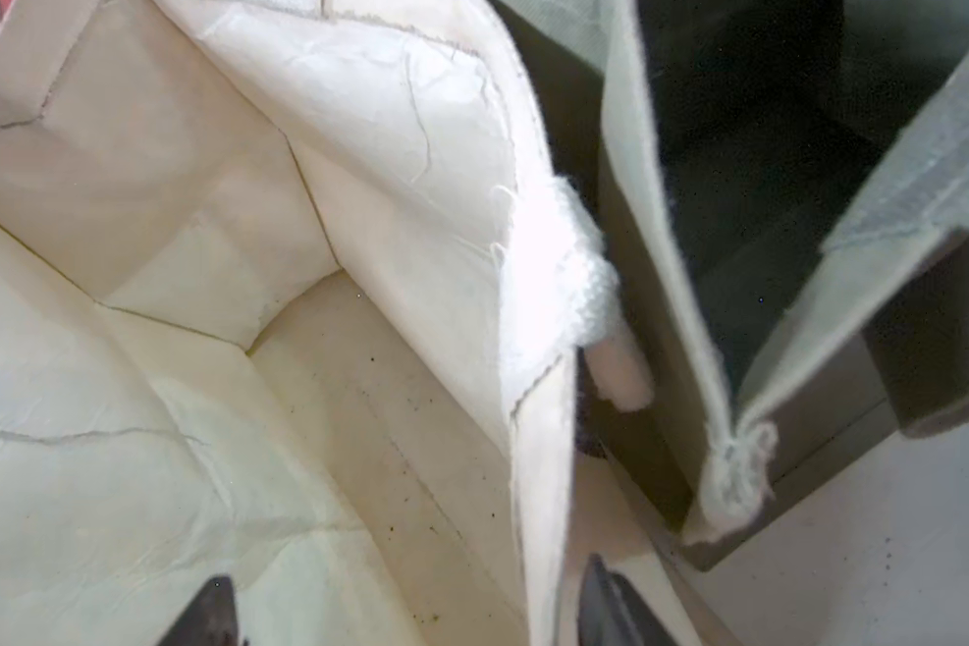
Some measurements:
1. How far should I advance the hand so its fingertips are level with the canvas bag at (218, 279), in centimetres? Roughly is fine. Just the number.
28
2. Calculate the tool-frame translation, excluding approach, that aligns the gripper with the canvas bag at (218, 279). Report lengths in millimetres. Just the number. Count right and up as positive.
[-124, -111]
